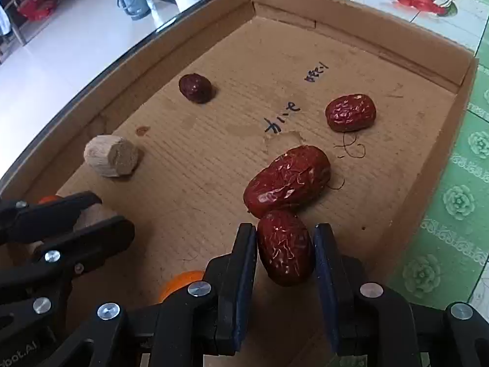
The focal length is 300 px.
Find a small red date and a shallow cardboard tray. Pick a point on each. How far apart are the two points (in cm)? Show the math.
Small red date: at (351, 113), depth ≈ 16.4 cm
Shallow cardboard tray: at (462, 73), depth ≈ 16.7 cm
Offset across the image ≈ 8.6 cm
Depth offset = 16.7 - 16.4 = 0.3 cm
Distance = sqrt(offset across the image^2 + depth offset^2) = sqrt(8.6^2 + 0.3^2) = 8.6 cm
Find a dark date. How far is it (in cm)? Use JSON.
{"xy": [196, 88], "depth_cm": 19.1}
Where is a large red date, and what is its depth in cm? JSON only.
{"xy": [289, 181], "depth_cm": 13.4}
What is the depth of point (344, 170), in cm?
16.2
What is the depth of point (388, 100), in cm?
18.6
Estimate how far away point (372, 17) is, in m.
0.19
